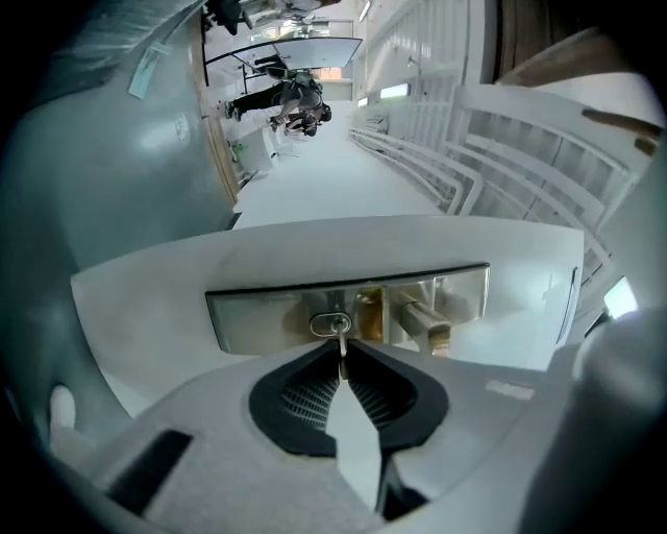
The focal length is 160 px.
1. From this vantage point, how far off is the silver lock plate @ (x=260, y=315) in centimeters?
12.5cm
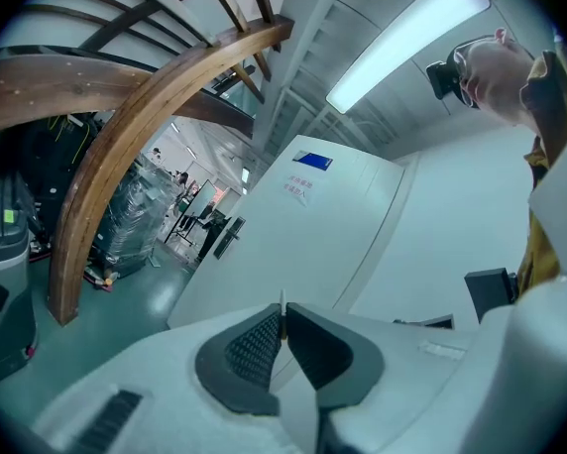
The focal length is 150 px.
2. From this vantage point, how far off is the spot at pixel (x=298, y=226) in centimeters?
89.8cm
